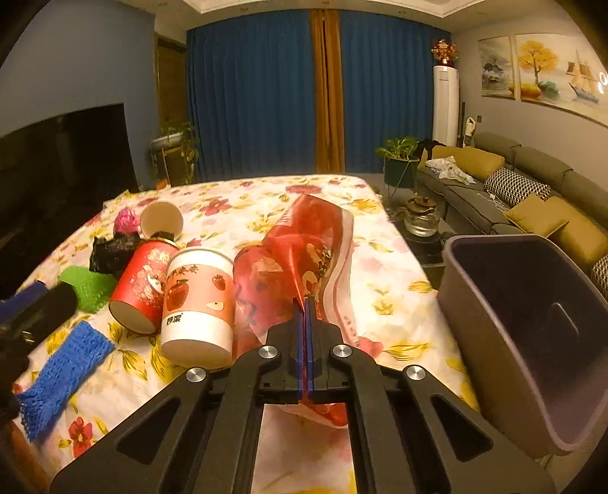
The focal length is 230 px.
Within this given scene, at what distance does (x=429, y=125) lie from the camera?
251.8cm

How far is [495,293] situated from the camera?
228 mm

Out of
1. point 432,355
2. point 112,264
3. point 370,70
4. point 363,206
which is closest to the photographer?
point 432,355

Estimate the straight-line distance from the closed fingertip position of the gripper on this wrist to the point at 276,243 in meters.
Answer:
0.045

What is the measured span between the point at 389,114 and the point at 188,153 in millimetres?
2414

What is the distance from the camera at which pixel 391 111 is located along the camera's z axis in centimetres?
248.2

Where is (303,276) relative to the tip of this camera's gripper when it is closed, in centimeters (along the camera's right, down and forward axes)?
(0.0, -2.1, 0.0)

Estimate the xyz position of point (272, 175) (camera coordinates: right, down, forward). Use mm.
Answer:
(-402, -973, 2991)

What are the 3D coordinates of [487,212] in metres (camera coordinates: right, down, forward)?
(1.253, -0.243, 1.217)

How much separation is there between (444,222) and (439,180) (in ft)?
2.990

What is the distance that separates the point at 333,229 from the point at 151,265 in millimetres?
169

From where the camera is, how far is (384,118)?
2.543 metres

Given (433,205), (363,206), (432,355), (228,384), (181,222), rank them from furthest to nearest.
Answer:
(433,205)
(363,206)
(181,222)
(432,355)
(228,384)

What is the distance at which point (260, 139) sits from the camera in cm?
274.1

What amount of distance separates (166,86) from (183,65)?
0.601 metres

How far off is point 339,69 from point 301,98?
63.0 cm

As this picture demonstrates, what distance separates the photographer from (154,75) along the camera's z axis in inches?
61.09

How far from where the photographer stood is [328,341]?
0.090 m

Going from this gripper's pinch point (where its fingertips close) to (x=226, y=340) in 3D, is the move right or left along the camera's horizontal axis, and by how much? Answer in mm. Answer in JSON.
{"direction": "left", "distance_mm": 52}

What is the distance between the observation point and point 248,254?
0.510 ft

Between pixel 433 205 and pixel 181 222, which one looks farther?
pixel 433 205

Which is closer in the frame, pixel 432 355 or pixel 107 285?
pixel 432 355

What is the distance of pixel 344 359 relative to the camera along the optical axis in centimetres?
7.5

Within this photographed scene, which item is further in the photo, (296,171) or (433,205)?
(296,171)

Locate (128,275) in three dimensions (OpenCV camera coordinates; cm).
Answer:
(-16.3, 2.5, 17.5)

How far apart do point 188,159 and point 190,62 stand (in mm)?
1712

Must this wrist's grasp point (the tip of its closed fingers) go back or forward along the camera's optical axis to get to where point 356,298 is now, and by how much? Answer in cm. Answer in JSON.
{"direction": "forward", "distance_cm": 8.9}
